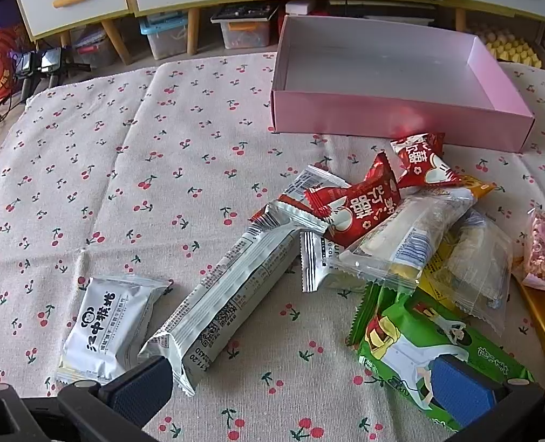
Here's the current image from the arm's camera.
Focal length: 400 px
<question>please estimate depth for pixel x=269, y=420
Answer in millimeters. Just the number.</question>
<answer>203</answer>
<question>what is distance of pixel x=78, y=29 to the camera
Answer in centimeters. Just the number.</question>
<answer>112.8</answer>
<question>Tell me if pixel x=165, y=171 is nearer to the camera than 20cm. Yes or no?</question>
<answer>No.</answer>
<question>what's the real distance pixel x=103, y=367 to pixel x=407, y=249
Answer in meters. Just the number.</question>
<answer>0.190</answer>
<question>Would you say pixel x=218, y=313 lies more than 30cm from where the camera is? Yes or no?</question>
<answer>No.</answer>
